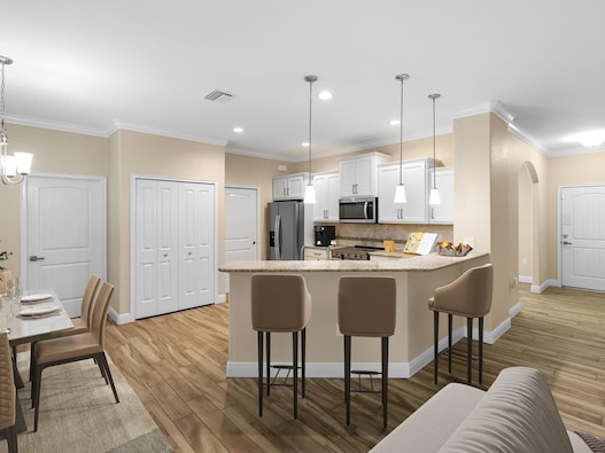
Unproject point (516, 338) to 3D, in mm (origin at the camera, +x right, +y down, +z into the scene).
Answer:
(2489, 1308, 3867)

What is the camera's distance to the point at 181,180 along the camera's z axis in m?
5.18

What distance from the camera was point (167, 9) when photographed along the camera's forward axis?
6.96 ft

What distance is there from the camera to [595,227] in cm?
593

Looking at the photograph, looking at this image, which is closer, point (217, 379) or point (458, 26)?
point (458, 26)

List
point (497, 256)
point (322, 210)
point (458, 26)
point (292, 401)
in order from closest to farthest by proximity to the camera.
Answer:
point (458, 26), point (292, 401), point (497, 256), point (322, 210)

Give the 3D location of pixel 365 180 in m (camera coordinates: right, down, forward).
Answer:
(1.02, -0.74, 5.41)

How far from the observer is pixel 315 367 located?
3.06m

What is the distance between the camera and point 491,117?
144 inches

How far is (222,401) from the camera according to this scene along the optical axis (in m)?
2.69

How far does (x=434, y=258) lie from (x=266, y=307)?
1.88 meters

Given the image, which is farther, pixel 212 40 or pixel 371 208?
pixel 371 208

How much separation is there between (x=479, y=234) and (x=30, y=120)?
5.64 meters

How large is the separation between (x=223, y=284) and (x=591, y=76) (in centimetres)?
541

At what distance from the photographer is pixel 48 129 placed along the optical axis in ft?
15.0

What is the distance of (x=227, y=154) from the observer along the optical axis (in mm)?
6239

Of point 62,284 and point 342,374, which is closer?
point 342,374

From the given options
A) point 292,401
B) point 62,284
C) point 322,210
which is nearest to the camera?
point 292,401

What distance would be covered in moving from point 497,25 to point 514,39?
0.28 metres

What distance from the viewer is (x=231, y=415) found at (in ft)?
8.21

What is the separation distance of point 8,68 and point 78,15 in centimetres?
137

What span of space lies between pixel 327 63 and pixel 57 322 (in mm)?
2796

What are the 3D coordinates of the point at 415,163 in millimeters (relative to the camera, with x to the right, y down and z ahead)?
(1608, -901, 4767)
